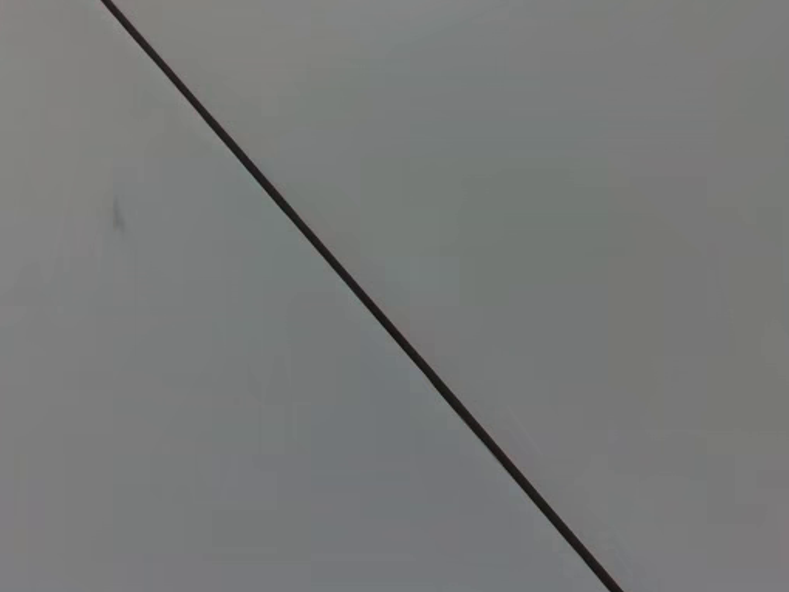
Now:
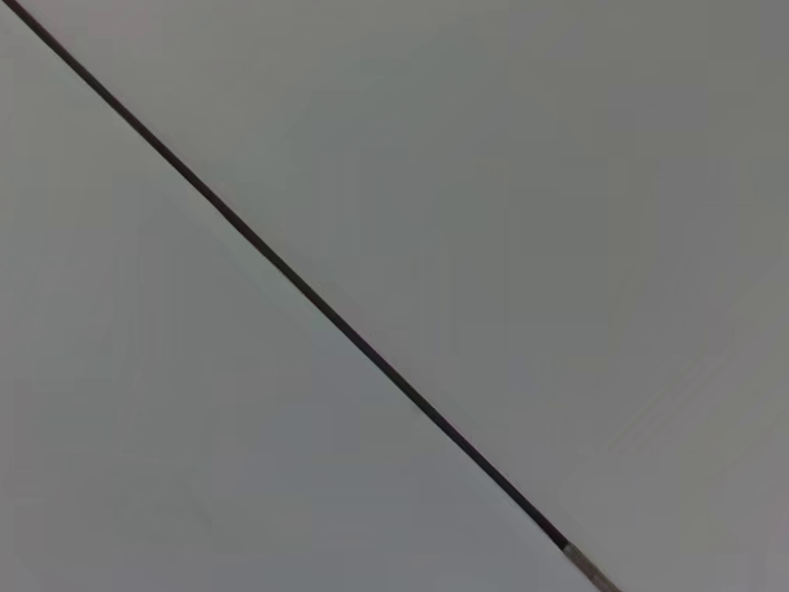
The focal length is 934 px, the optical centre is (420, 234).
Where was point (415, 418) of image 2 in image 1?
out of view
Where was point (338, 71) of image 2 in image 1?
[548, 247]
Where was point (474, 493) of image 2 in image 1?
out of view
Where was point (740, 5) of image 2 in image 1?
out of view
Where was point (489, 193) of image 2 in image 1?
[699, 381]
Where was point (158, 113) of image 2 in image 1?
[377, 279]
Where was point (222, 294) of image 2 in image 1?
[426, 462]
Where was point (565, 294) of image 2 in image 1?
[779, 495]
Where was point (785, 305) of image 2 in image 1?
out of view
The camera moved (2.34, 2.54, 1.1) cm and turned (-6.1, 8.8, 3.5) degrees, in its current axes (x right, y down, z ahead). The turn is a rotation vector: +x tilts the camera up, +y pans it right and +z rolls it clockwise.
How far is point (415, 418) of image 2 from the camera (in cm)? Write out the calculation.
In image 1: out of view, so can't triangulate
Estimated depth ≈ 32.2 cm
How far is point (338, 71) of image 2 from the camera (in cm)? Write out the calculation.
In image 1: (548, 247)
Lens distortion: small
Without the rotation = (548, 247) rotated by (6.1, -8.8, -3.5) degrees = (401, 144)
Shift in y = 144 - 71 = 73 px
Pixels from centre = 144 - 234 = -90 px
Depth = (focal length × move down - pixels from centre × move ahead) / shift = (934 × 2.54 - (-90) × 1.1) / 73 = (2372.36 - (-99)) / 73 = 2471.36 / 73 = 33.9 cm
